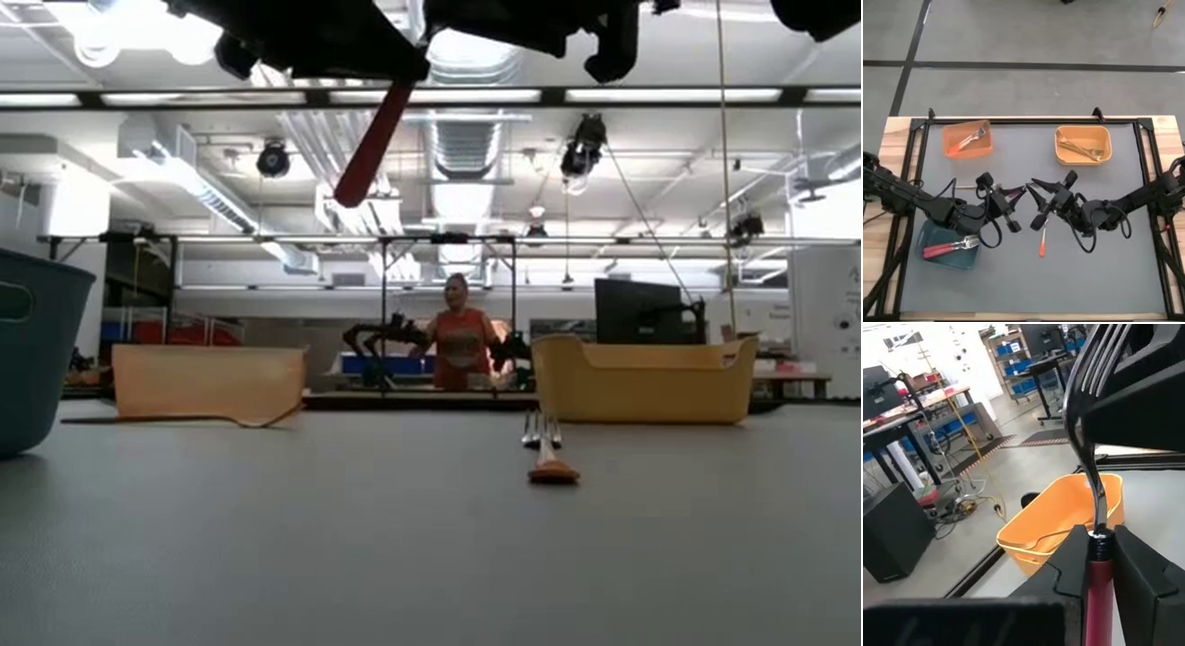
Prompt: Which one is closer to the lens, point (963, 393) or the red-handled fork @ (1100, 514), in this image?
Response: The red-handled fork @ (1100, 514)

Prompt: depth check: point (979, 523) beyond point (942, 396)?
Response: No

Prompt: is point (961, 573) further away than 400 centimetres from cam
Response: No

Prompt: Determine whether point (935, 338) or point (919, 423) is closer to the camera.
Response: Point (919, 423)

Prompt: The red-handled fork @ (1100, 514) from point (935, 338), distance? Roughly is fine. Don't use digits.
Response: Five hundred seventy-six centimetres

